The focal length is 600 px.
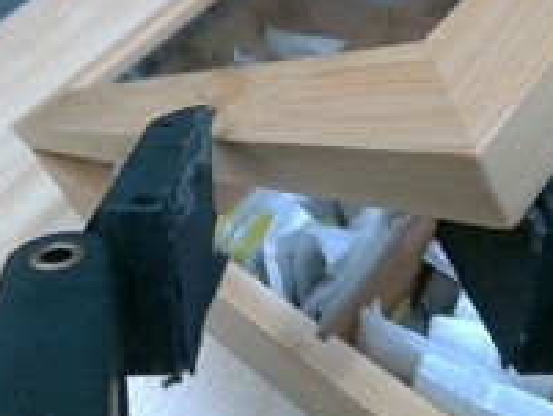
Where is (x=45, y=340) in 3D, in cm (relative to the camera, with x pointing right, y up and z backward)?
(-2.3, -1.3, -6.1)

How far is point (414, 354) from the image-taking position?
0.176 metres

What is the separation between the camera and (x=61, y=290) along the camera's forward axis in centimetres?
6.8

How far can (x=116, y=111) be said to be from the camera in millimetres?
194

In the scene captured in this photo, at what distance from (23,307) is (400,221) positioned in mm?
147

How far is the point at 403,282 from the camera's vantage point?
0.695 ft

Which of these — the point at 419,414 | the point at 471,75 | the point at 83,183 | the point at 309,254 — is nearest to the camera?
the point at 471,75

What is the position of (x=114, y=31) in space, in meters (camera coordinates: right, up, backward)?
(-0.114, 0.124, -0.412)

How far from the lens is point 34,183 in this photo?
0.340m

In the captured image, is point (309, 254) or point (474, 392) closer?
point (474, 392)

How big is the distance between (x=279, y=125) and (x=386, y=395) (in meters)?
0.095

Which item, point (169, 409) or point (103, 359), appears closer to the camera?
point (103, 359)

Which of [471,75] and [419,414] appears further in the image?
[419,414]

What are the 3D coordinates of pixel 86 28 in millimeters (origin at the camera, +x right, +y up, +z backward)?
(-136, 128, -420)

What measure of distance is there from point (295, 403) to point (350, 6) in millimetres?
179

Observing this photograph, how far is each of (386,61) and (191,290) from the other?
53 mm

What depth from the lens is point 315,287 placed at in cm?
21.0

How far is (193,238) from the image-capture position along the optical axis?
0.301ft

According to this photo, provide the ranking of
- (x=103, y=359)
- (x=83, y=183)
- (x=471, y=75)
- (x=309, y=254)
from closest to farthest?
(x=103, y=359)
(x=471, y=75)
(x=309, y=254)
(x=83, y=183)

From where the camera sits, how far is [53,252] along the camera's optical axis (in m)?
0.076

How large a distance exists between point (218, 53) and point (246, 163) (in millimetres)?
185

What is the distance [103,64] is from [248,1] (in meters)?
0.080

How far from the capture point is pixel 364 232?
21.3cm
